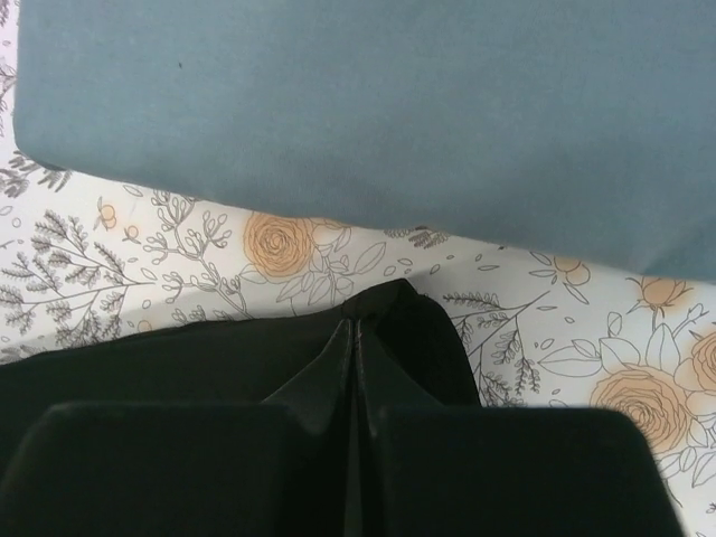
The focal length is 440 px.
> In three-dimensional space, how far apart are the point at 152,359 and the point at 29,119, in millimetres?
The distance is about 115 millimetres.
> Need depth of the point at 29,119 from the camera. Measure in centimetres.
Estimated at 15.7 centimetres.
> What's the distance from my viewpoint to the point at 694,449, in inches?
7.1 inches or so.
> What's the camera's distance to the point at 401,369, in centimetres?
It's about 10.0 centimetres away.
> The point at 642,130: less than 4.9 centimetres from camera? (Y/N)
N
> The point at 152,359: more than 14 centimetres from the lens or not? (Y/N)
Y
